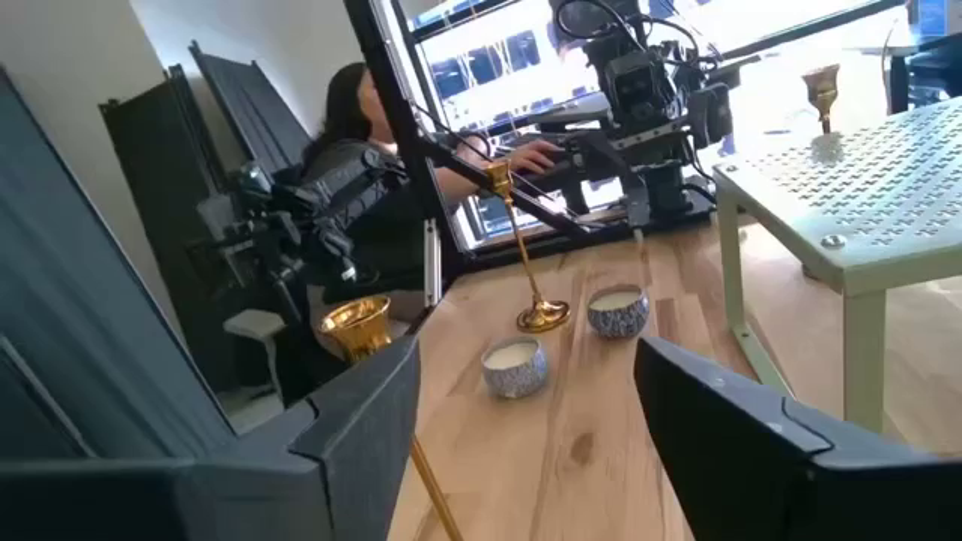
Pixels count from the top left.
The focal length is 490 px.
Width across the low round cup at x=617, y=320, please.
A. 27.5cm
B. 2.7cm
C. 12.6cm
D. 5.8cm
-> D. 5.8cm
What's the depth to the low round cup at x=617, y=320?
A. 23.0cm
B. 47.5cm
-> B. 47.5cm
